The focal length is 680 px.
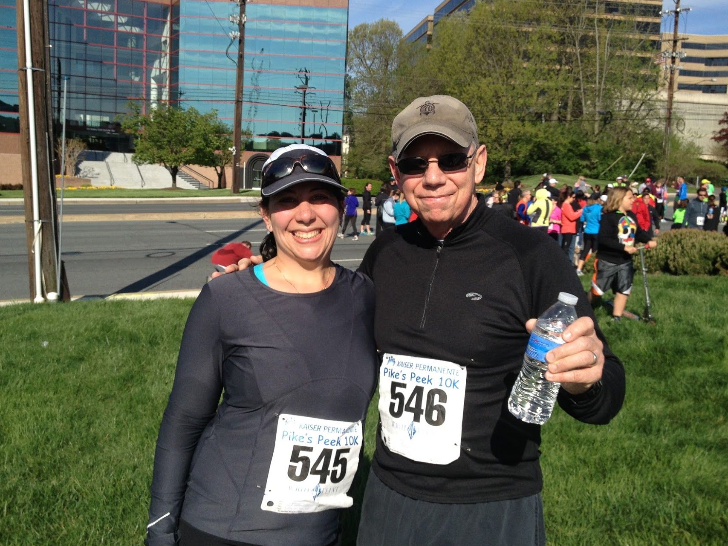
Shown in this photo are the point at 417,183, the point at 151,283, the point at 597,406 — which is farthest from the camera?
the point at 151,283

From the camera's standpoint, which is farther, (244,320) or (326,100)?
(326,100)

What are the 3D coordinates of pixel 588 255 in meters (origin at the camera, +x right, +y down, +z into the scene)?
(4.71, -0.36, 14.49)

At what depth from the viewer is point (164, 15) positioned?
215 feet

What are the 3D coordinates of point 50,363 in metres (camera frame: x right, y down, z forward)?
(-2.84, 0.82, 6.10)

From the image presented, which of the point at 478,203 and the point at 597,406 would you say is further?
the point at 478,203

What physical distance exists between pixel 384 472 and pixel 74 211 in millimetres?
25566

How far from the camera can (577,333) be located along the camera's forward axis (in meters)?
1.93

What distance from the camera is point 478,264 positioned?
242 centimetres

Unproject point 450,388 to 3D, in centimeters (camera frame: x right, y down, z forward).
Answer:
(30, 40, 238)

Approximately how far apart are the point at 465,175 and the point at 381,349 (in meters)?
0.72

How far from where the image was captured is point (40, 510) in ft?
12.7

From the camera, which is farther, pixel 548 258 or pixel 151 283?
pixel 151 283

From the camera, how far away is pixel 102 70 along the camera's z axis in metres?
63.5

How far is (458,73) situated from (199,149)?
20.1 meters

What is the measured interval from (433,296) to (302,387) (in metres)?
0.57

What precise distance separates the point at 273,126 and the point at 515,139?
25.1m

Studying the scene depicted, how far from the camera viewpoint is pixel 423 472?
2.39 m

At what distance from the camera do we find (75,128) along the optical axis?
63.2m

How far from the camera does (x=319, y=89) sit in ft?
212

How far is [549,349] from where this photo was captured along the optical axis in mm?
1961

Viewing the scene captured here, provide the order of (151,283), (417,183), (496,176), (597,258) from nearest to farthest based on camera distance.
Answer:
(417,183), (597,258), (151,283), (496,176)

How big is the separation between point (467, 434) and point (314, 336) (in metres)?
0.63
